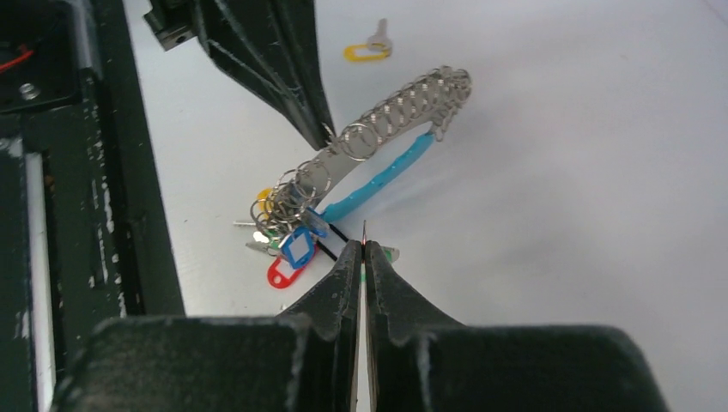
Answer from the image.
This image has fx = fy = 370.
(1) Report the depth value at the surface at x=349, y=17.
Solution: 0.42 m
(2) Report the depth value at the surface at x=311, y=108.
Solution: 0.19 m
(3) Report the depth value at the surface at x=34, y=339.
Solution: 0.26 m
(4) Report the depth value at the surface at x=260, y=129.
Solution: 0.35 m
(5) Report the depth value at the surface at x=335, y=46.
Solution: 0.40 m
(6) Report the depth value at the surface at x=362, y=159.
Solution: 0.21 m
